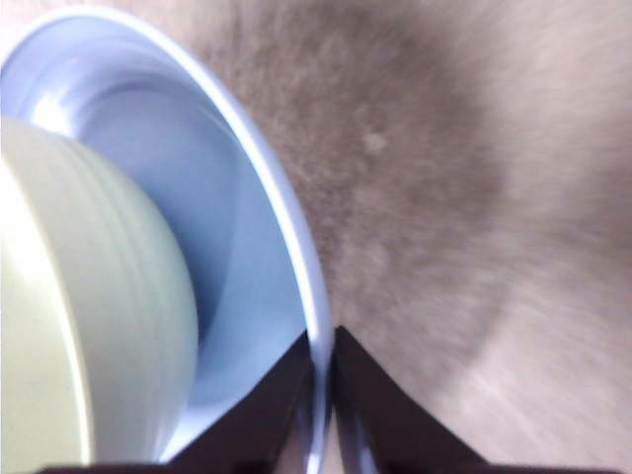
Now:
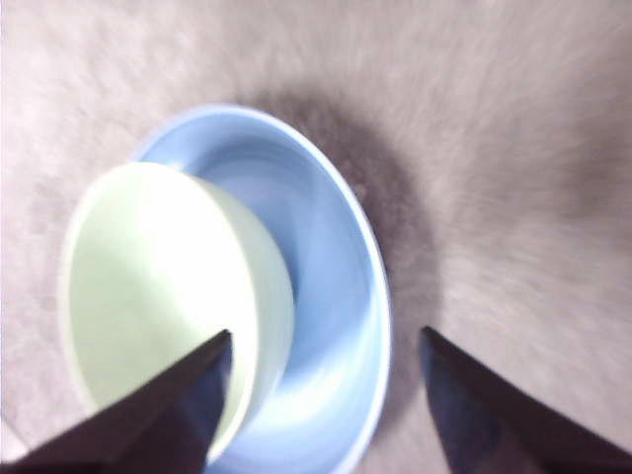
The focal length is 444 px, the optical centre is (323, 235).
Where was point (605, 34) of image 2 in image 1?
out of view
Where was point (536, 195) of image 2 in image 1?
[602, 157]
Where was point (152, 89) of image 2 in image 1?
[137, 15]
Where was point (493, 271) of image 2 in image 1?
[534, 252]
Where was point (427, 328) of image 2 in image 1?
on the gripper
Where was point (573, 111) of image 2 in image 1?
out of view
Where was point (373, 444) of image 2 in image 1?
hidden
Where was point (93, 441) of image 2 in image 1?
on the gripper
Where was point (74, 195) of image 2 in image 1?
hidden
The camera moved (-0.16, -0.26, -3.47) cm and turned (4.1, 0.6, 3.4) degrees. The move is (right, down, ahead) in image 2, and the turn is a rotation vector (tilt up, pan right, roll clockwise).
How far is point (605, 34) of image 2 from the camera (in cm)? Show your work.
Match in image 1: out of view, so can't triangulate
Depth ≈ 14.9 cm
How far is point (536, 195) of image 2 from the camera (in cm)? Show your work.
Match in image 1: (602, 157)
Lens distortion: small
Without the rotation = (602, 157) rotated by (-4.1, -0.6, -3.4) degrees = (588, 174)
Shift in x = 588 − 536 = 52 px
Pixels from centre = 588 − 323 = 265 px
Depth = (focal length × move right − pixels from centre × move ahead) ÷ shift = (444 × (-0.16) − 265 × (-3.47)) ÷ 52 = (-71.04 − (-919.55)) ÷ 52 = 848.51 ÷ 52 = 16.3 cm
